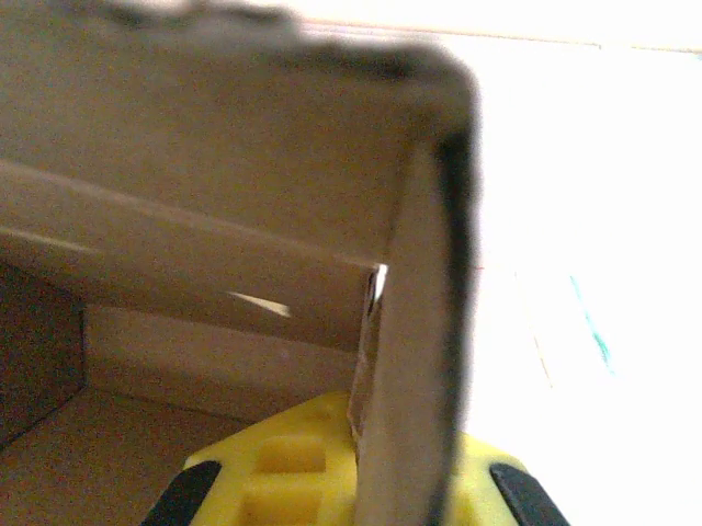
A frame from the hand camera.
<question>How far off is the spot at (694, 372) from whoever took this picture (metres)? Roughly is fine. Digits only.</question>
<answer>0.23</answer>
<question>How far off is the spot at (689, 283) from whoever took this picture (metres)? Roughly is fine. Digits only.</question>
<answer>0.25</answer>
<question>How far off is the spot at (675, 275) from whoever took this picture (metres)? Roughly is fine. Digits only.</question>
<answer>0.25</answer>
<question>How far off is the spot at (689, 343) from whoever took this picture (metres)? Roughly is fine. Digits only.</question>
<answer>0.23</answer>
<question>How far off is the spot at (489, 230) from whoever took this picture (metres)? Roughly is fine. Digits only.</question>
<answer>0.28</answer>
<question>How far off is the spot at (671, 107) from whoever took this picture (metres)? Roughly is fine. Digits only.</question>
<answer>0.34</answer>
